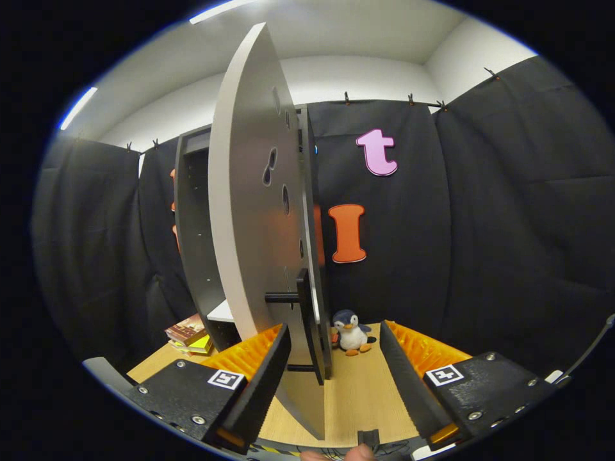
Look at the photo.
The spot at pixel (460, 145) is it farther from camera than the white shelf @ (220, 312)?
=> yes
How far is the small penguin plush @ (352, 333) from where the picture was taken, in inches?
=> approx. 28.0in
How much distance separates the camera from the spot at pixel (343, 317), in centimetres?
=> approx. 75.6cm
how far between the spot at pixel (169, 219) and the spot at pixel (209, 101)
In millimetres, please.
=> approx. 1025mm
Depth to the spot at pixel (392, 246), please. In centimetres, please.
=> approx. 93.1cm
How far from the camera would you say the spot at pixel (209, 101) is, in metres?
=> approx. 1.149m
